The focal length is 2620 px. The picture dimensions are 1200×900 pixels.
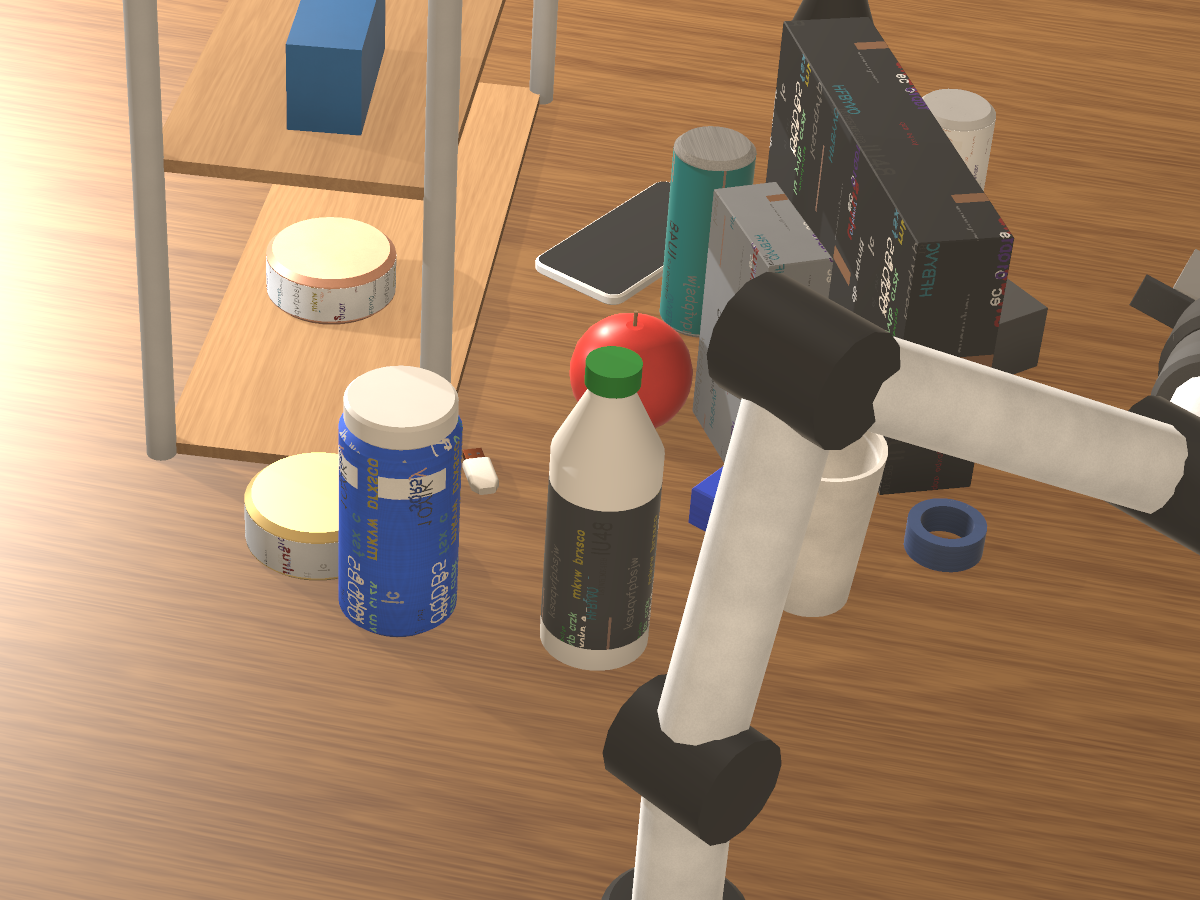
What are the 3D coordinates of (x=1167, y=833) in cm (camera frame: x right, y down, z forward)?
(29.8, 20.2, 137.9)

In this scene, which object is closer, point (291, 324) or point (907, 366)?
point (907, 366)

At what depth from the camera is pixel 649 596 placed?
1451mm

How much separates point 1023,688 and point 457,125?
44.4 centimetres

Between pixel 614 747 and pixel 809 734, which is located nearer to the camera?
pixel 614 747

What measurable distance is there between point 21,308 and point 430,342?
0.345m

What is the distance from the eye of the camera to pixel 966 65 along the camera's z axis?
6.801 ft

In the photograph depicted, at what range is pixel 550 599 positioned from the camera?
1446 mm

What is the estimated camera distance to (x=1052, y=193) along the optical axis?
1.917 meters

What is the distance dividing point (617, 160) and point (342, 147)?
1.479ft

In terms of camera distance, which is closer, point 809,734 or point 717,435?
point 809,734

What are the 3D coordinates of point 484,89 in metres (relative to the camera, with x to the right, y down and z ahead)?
(-0.087, -0.272, 1.977)

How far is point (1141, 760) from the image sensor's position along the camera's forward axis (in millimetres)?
1424

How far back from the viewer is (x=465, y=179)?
1867 millimetres

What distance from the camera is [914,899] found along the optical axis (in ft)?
4.360

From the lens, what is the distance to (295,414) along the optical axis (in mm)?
1624

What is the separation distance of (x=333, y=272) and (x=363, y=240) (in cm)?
4.4

